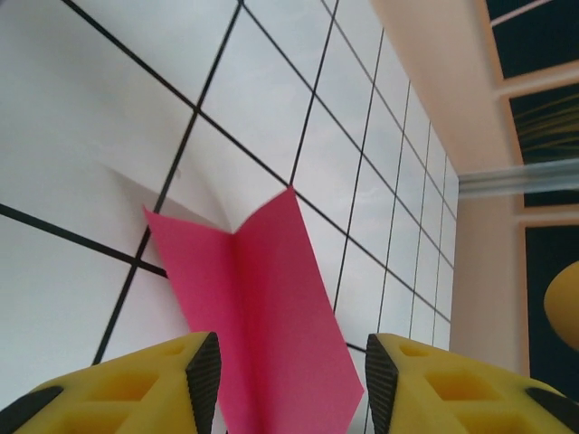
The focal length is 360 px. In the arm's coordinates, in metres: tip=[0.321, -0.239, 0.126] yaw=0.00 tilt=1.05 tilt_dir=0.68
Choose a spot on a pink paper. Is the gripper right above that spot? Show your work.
Pink paper: pixel (248, 285)
Where the gripper would land: (86, 310)
Gap right in the picture ≈ 0.081 m
Gap up in the picture ≈ 0.008 m
Picture right, in the arm's axes = (cos(yaw), sin(yaw)) = (cos(0.00), sin(0.00)) = (1.000, 0.000)
Picture up, in the arm's axes = (-sin(yaw), cos(yaw)) = (0.000, 1.000)
Move = gap right × picture right + gap up × picture up = 0.081 × (1.000, 0.000) + 0.008 × (0.000, 1.000) = (0.081, 0.008) m
Goal = tip + move = (0.321, -0.239) + (0.081, 0.008) = (0.402, -0.231) m
Distance to move = √(0.081² + 0.008²) = 0.081 m
Lined up (within 0.02 m)? 0.081 ≥ 0.02, so no
